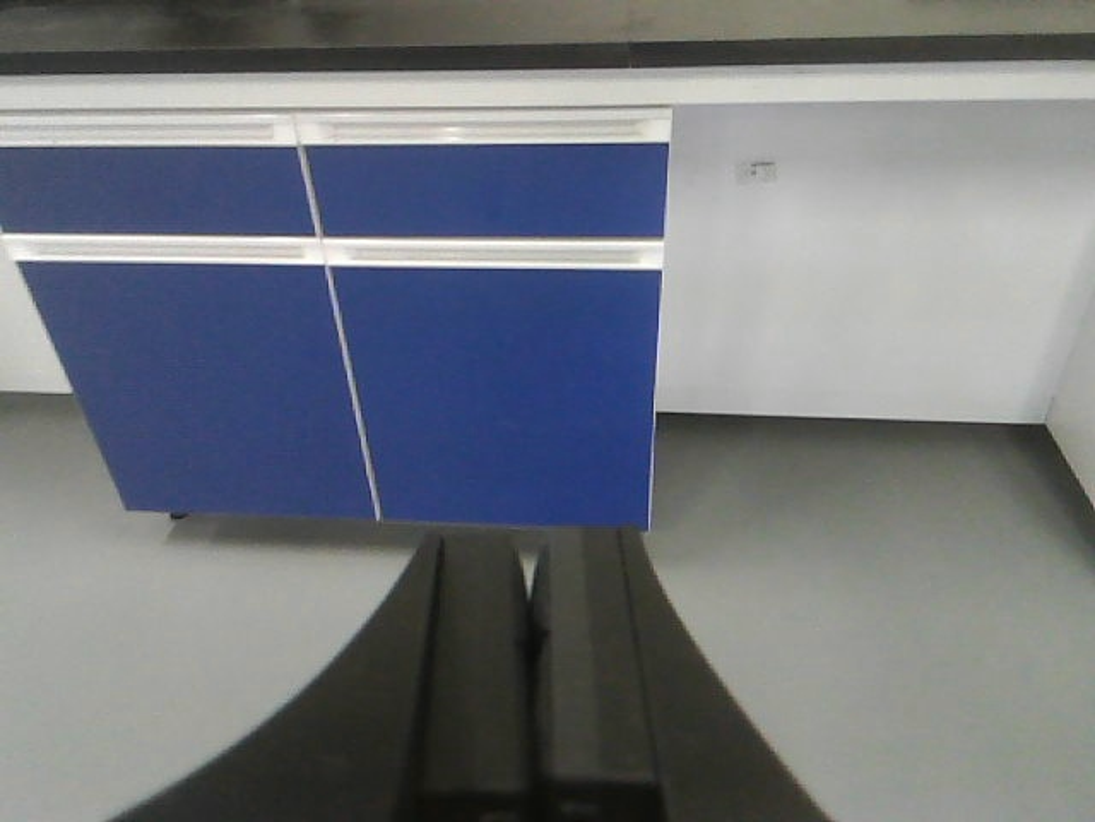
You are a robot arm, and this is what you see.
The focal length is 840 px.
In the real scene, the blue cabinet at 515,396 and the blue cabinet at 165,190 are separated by 47 centimetres, point to point.
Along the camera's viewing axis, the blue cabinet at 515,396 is 106 centimetres out.
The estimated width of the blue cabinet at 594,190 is 10 centimetres.
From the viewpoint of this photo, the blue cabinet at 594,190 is 89 centimetres away.
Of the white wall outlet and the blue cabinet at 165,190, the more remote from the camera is the white wall outlet.
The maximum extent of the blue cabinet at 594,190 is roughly 38 centimetres.
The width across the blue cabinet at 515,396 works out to 37 centimetres.
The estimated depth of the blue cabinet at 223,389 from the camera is 111 centimetres.
